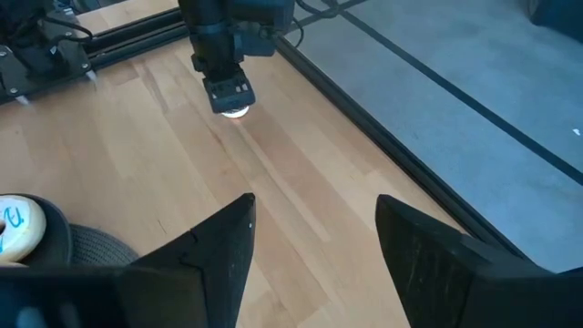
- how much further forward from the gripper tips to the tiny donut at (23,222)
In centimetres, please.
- About 19.0 cm
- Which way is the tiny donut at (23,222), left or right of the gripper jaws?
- Left
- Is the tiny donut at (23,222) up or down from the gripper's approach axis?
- Down
